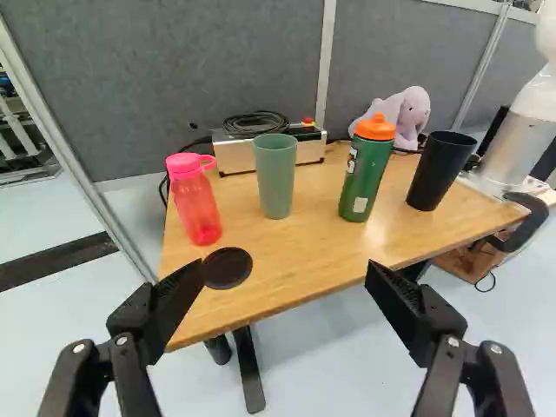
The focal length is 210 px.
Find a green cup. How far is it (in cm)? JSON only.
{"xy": [269, 174], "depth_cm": 40.5}
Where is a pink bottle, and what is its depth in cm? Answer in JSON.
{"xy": [189, 186], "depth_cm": 34.1}
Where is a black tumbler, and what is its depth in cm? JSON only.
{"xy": [446, 152], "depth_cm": 41.8}
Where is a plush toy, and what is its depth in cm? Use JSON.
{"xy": [406, 109], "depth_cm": 69.6}
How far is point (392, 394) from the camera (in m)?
0.791
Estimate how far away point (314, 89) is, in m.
0.779
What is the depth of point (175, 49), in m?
0.579
